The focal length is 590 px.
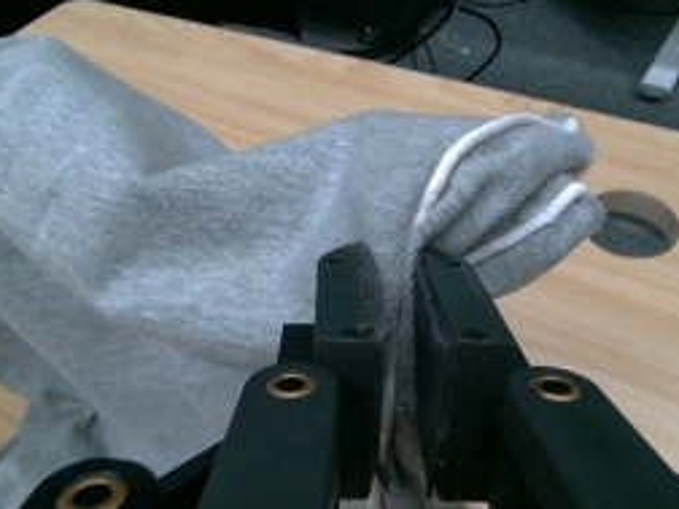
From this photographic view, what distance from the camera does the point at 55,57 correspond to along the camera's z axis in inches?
6.74

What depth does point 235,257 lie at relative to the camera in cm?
11.8

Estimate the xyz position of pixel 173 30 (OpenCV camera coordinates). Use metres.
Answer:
(-0.144, -0.195, 0.518)

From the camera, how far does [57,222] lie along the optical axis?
14.0 cm

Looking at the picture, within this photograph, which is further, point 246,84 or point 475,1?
point 475,1

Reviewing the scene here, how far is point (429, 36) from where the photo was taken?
1.632 m

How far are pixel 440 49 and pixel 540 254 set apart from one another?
63.54 inches

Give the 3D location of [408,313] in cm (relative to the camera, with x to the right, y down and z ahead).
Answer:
(1.1, 0.9, 9.3)

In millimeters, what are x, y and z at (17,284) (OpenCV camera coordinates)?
(-89, 8, 162)

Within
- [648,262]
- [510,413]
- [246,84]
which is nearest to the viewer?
[510,413]

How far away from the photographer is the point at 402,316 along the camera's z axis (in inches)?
3.68

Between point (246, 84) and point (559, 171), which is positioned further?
point (246, 84)

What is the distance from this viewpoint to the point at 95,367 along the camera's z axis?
15.5 centimetres

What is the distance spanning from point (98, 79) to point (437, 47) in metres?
1.564

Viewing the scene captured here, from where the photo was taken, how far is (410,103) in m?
0.403

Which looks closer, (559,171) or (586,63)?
(559,171)

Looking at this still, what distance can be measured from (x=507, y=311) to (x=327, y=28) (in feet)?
4.880

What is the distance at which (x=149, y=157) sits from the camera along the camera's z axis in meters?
0.155

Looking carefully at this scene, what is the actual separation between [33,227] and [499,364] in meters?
0.121

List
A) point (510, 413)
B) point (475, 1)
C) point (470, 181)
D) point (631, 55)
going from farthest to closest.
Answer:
1. point (475, 1)
2. point (631, 55)
3. point (470, 181)
4. point (510, 413)

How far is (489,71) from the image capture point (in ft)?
4.931

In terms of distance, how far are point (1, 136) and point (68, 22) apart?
46.9 centimetres

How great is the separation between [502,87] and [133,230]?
1452mm
